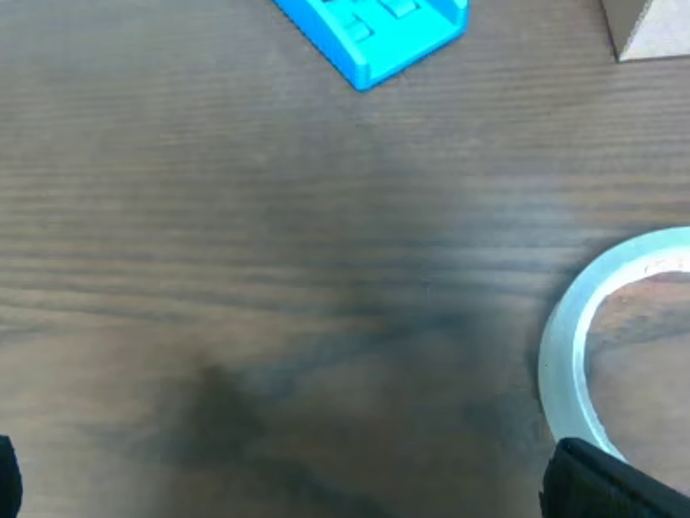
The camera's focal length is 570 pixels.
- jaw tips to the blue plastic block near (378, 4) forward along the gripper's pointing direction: 18 centimetres
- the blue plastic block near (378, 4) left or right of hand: right
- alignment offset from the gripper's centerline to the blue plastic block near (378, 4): right by 4 centimetres / up by 7 centimetres
